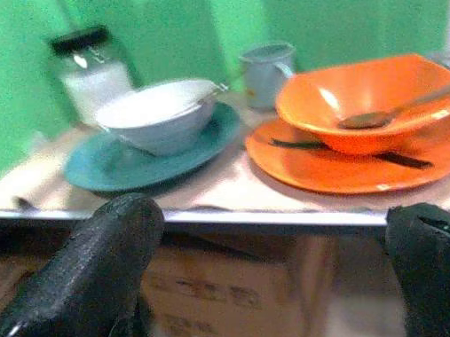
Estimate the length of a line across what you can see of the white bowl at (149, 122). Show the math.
Physical size ~ 12.1 cm
Endpoints: (110, 131), (213, 108)
Size in pixels = sqrt((213 - 110)**2 + (131 - 108)**2) = 106 px
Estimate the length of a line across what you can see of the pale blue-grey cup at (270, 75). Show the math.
Physical size ~ 6.8 cm
Endpoints: (245, 80), (293, 72)
Size in pixels = sqrt((293 - 245)**2 + (80 - 72)**2) = 49 px
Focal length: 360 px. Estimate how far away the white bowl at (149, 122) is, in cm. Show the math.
Distance from the camera = focal length * physical size / size in pixels = 360 * 12.1 / 106 = 41.1 cm
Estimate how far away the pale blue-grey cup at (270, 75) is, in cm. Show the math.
Distance from the camera = focal length * physical size / size in pixels = 360 * 6.8 / 49 = 50.0 cm
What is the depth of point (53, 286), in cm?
6.0
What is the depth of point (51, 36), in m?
0.59
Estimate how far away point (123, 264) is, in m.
0.08
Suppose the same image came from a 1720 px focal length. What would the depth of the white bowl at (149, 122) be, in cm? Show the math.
Distance from the camera = focal length * physical size / size in pixels = 1720 * 12.1 / 106 = 196.3 cm
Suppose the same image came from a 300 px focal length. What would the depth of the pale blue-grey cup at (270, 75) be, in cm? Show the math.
Distance from the camera = focal length * physical size / size in pixels = 300 * 6.8 / 49 = 41.6 cm
